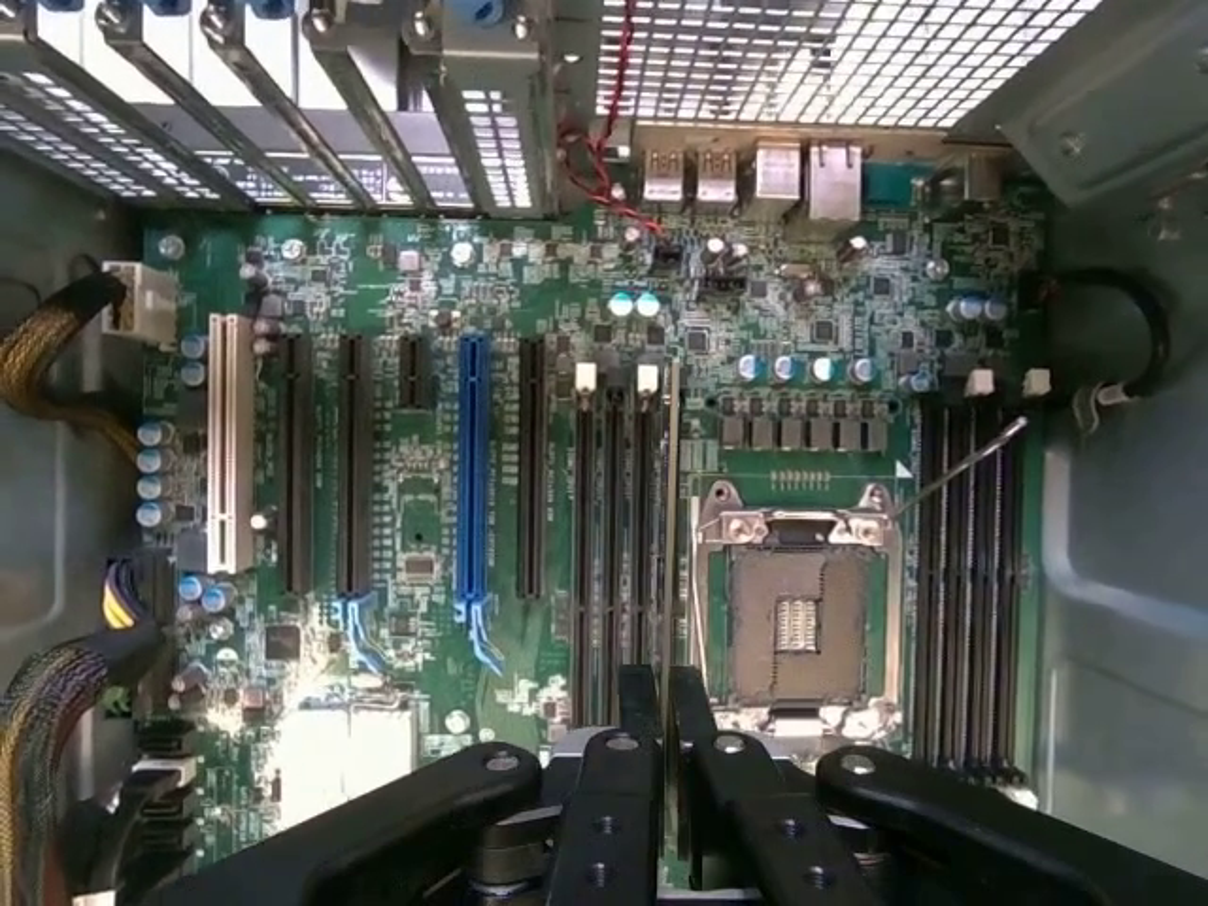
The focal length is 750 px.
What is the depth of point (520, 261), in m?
0.262
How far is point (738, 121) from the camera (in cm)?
22.7
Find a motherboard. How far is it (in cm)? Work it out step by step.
Position in the image: (416, 567)
Endpoints: (146, 541), (1035, 476)
Size in pixels = √((1035 − 146)² + (541 − 476)²) = 891 px
Actual size ≈ 31.9 cm
Distance = focal length × actual size ÷ size in pixels = 750 × 31.9 ÷ 891 = 26.9 cm
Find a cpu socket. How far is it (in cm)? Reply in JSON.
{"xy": [797, 616], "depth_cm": 26.7}
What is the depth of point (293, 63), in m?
0.159
